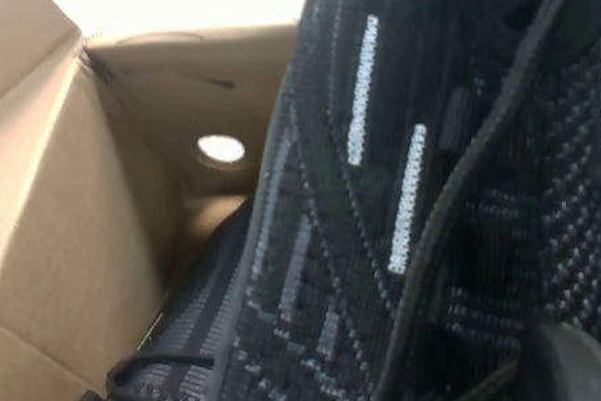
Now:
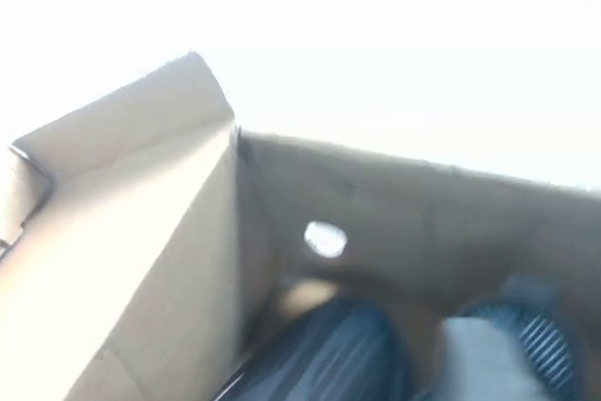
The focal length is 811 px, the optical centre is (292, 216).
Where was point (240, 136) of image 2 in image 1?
[88, 50]
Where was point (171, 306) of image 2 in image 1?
[59, 258]
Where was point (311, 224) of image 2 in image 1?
[202, 140]
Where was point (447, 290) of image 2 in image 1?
hidden
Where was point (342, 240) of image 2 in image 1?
[240, 149]
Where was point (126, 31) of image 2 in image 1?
out of view
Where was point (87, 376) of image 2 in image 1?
out of view
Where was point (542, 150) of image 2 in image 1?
hidden
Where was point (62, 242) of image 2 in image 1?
out of view
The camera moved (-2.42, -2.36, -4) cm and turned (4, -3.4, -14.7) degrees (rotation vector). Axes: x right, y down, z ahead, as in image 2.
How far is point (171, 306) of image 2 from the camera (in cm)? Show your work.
Match in image 1: (59, 258)
Lens distortion: small
Without the rotation = (59, 258) rotated by (-4, 3.4, 14.7) degrees = (99, 259)
Shift in x = 99 - 171 = -72 px
Pixels from centre = 99 - 292 = -193 px
Depth = (focal length × move right - pixels from centre × move ahead) / shift = (811 × (-2.42) - (-193) × (-4)) / (-72) = (-1962.62 - 772) / (-72) = -2734.62 / (-72) = 38.0 cm
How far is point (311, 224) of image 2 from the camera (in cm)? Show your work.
Match in image 1: (202, 140)
Lens distortion: small
Without the rotation = (202, 140) rotated by (-4, 3.4, 14.7) degrees = (265, 182)
Shift in x = 265 - 311 = -46 px
Pixels from centre = 265 - 292 = -27 px
Depth = (focal length × move right - pixels from centre × move ahead) / shift = (811 × (-2.42) - (-27) × (-4)) / (-46) = (-1962.62 - 108) / (-46) = -2070.62 / (-46) = 45.0 cm
